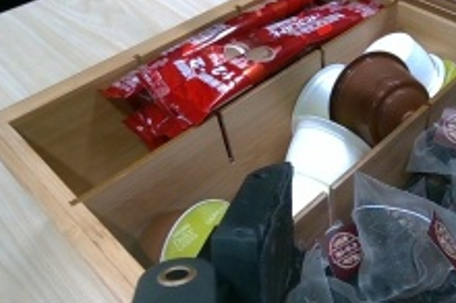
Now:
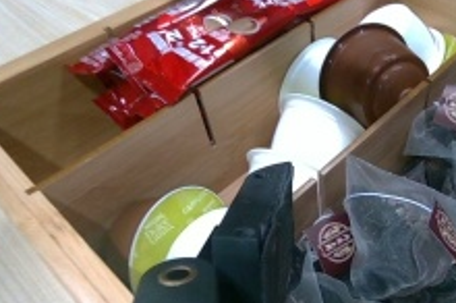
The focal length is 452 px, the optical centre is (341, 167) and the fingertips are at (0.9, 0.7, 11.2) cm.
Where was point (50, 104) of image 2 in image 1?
[83, 125]
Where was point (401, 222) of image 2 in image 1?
[404, 231]
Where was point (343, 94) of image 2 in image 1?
[350, 116]
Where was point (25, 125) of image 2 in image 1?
[61, 143]
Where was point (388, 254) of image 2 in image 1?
[392, 260]
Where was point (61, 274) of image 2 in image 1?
[103, 277]
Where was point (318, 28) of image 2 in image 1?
[328, 55]
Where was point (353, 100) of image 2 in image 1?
[360, 121]
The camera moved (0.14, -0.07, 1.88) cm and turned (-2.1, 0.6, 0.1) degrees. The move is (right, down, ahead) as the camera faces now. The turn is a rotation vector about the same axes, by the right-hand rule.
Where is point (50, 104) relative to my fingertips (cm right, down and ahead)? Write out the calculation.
Same point in image 1: (83, 125)
Lens distortion: small
Without the rotation = (83, 125) rotated by (2.1, -0.6, -0.1) degrees = (76, 108)
Parallax in x = 76 − 50 = 26 px
Pixels from centre = 76 − 341 = -265 px
Depth = (focal length × move right − pixels from centre × move ahead) / parallax = (452 × 0.14 − (-265) × 1.88) / 26 = (63.28 − (-498.2)) / 26 = 561.48 / 26 = 21.6 cm
Right of the camera = (x − centre x) × depth / focal length = (50 − 341) × 21.6 / 452 = -13.9 cm
Down from the camera = (y − centre y) × depth / focal length = (104 − 167) × 21.6 / 452 = -3.0 cm
From the fingertips = (right, down, depth) − fingertips = (-13.9, -3.0, 21.6) − (0.9, 0.7, 11.2) = (-14.8, -3.7, 10.4) cm
Between the fingers? no
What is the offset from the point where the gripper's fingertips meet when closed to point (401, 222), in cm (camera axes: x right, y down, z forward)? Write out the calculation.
Same point in image 1: (404, 231)
Lens distortion: small
Without the rotation = (404, 231) rotated by (2.1, -0.6, -0.1) degrees = (399, 214)
Parallax in y = 214 − 222 = -8 px, too small to triangulate
Depth ≈ 15.2 cm
Right of the camera = (x − centre x) × depth / focal length = (401 − 341) × 15.2 / 452 = 2.0 cm
Down from the camera = (y − centre y) × depth / focal length = (222 − 167) × 15.2 / 452 = 1.8 cm
From the fingertips = (right, down, depth) − fingertips = (2.0, 1.8, 15.2) − (0.9, 0.7, 11.2) = (1.1, 1.1, 4.0) cm
Between the fingers? no
